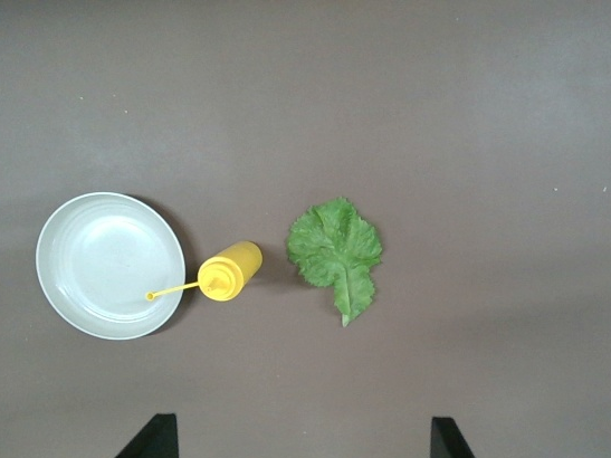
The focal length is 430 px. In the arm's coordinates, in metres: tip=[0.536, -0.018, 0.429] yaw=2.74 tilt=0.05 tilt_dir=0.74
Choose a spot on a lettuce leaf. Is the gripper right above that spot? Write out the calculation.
Lettuce leaf: pixel (332, 245)
Where the gripper would land: (331, 266)
Offset right in the image ~ 0.001 m
Offset up in the image ~ 0.028 m
Image right, in the arm's axes = (cos(yaw), sin(yaw)) = (cos(2.74), sin(2.74)) = (-0.920, 0.391)
Image up, in the arm's axes = (-sin(yaw), cos(yaw)) = (-0.391, -0.920)
Move = offset right * image right + offset up * image up = 0.001 * (-0.920, 0.391) + 0.028 * (-0.391, -0.920) = (-0.012, -0.025) m
Goal = tip + move = (0.536, -0.018) + (-0.012, -0.025) = (0.524, -0.043) m
Length of the move = sqrt((-0.012)**2 + (-0.025)**2) = 0.028 m
Lined up (within 0.02 m)? 0.028 >= 0.02, so no
